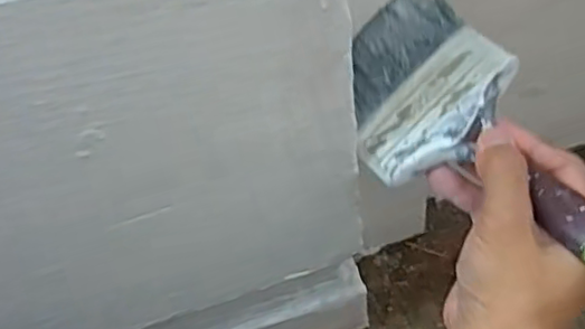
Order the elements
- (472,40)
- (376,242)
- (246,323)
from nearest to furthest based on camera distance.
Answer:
(472,40)
(246,323)
(376,242)

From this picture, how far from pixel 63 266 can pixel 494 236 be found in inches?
8.89

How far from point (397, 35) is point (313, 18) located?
0.364 ft

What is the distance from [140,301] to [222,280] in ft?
0.16

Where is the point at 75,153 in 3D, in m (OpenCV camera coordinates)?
(-0.097, -0.005, 0.326)

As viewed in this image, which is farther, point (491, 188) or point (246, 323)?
point (246, 323)

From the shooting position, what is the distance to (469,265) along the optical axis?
1.072ft

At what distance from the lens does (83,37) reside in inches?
11.16

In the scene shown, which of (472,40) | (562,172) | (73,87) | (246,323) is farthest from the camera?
(246,323)

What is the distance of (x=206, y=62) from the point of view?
0.31m

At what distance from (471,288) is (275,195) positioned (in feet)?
0.40

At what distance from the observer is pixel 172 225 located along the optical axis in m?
0.39

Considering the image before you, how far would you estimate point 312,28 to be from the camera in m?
0.31

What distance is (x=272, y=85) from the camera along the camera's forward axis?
33.3cm

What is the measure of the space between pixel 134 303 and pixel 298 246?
0.10m

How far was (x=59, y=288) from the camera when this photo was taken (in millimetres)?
396

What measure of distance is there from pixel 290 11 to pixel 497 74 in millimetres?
133

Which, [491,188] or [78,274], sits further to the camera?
[78,274]

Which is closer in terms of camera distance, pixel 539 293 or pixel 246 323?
pixel 539 293

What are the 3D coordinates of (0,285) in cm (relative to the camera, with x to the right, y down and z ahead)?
(-15.2, 6.4, 38.1)

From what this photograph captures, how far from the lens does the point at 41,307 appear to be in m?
0.41

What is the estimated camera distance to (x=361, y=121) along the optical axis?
40.4cm

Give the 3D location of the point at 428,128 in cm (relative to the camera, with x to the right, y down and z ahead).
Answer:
(7.5, -2.0, 38.0)
